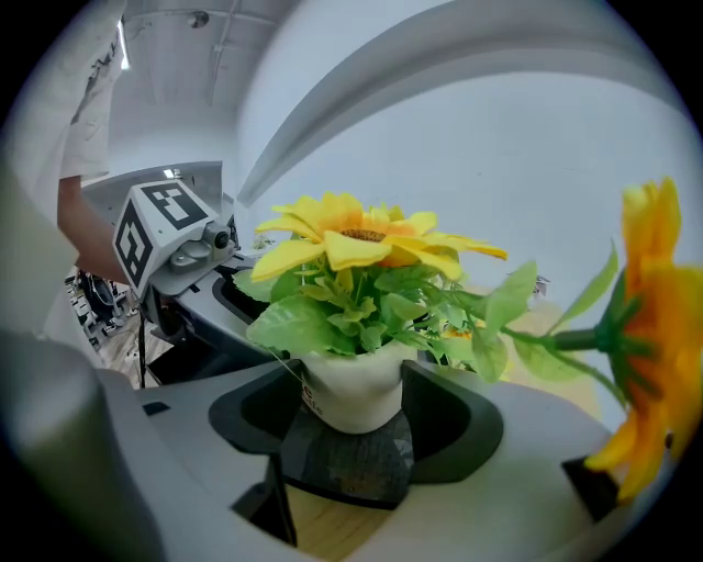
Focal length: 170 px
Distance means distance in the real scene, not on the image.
Straight-line distance, the point at (417, 147) to the point at (280, 197): 111.1 cm.
The depth at the point at (313, 314) is 8.8 cm.
The real-world distance between the point at (275, 318) and the point at (258, 326) is approximately 1.0 cm.
From the viewpoint of this photo, the point at (280, 197) is 117.1 cm away.
From the camera's viewpoint, the farther of the point at (258, 326) and the point at (465, 172) is the point at (465, 172).
Relative to the camera, the point at (275, 318) sits at a depth of 8.4 cm.
Along the camera's viewing axis, the point at (417, 147) is 39.9 cm out.
The distance from the camera to the point at (237, 223) is 224.4 cm.
